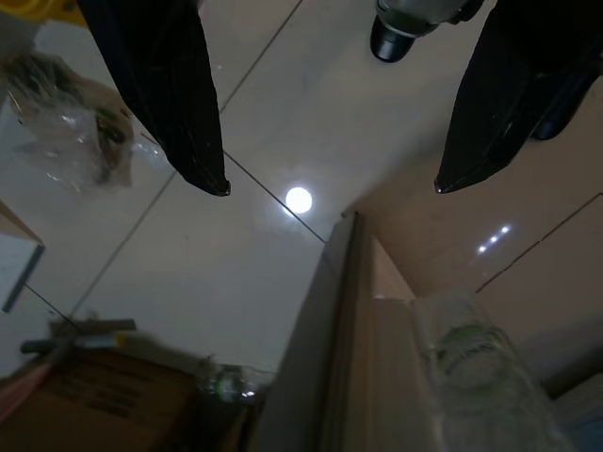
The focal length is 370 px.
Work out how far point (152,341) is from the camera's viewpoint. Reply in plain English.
Point (152,341) is at a depth of 83.6 cm.
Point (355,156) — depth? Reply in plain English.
Measured from the camera, point (355,156) is 64.7 cm away.
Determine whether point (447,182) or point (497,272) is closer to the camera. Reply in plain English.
Comparing how far point (447,182) and point (497,272) are from the camera, the nearer is point (447,182).
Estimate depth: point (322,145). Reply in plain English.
The camera sees point (322,145) at a depth of 64.9 cm.
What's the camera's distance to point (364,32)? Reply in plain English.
The estimated depth of point (364,32) from the camera is 59.0 cm.
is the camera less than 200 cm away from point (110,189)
yes
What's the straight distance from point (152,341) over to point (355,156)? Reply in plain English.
distance from point (152,341) to point (355,156) is roughly 60.0 cm
